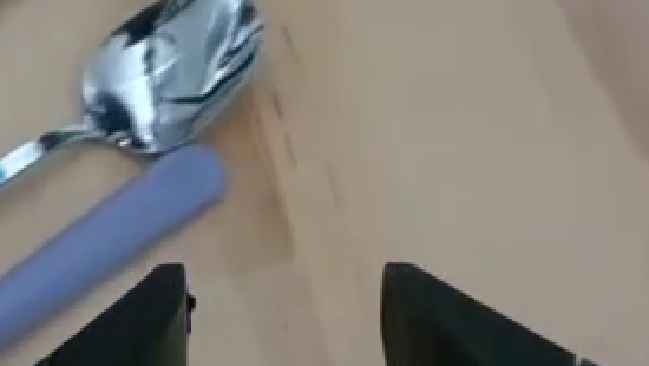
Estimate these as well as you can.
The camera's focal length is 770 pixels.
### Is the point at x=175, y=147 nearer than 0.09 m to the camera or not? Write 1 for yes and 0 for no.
0

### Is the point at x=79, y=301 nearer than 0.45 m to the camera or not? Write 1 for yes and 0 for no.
1

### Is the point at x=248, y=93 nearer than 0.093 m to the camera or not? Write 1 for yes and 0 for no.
0

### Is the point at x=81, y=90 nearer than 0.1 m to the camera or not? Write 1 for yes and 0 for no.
0

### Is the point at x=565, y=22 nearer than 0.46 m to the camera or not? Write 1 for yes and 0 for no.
1

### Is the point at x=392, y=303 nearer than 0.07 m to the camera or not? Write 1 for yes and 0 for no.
0

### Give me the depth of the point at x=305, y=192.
0.221 m

